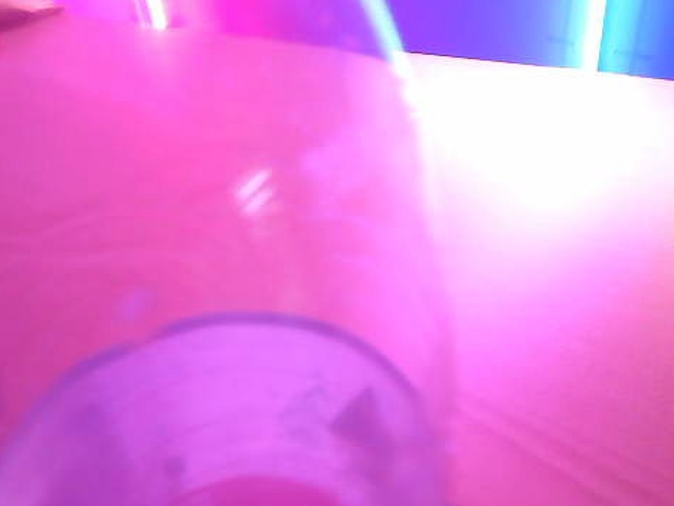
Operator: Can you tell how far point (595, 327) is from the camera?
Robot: It's roughly 0.283 m from the lens.
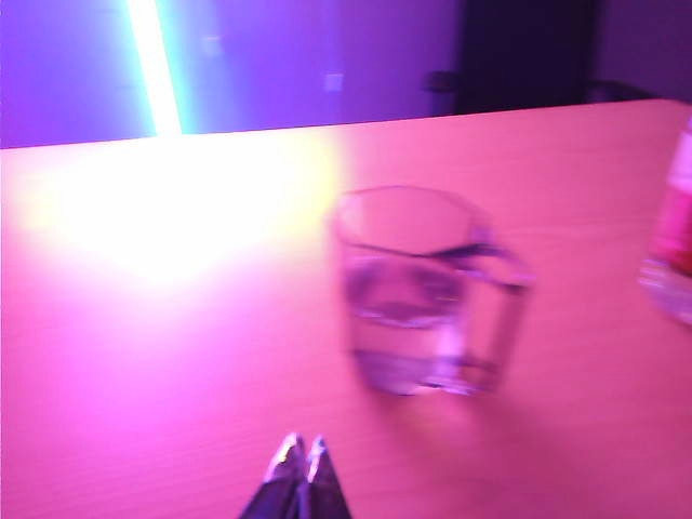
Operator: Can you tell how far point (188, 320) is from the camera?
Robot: It's roughly 0.341 m from the lens.
